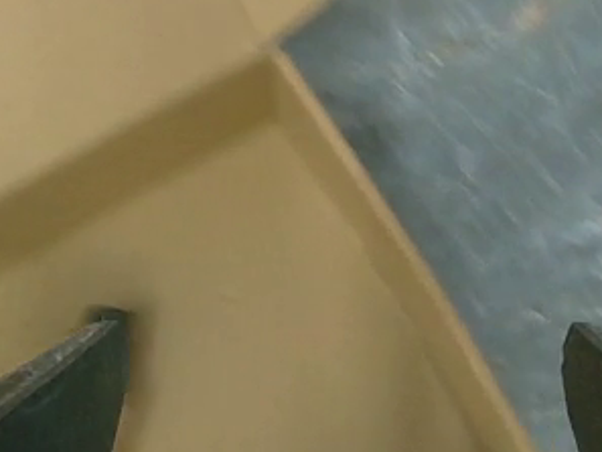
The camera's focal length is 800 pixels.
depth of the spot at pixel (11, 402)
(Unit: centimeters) 11 centimeters
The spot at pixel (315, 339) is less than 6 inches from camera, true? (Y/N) N
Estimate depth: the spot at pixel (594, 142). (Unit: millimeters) 349 millimeters
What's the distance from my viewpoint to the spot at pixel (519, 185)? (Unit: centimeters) 35 centimeters
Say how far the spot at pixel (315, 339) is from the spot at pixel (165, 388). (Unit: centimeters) 7 centimeters
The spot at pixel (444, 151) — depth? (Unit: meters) 0.35 meters
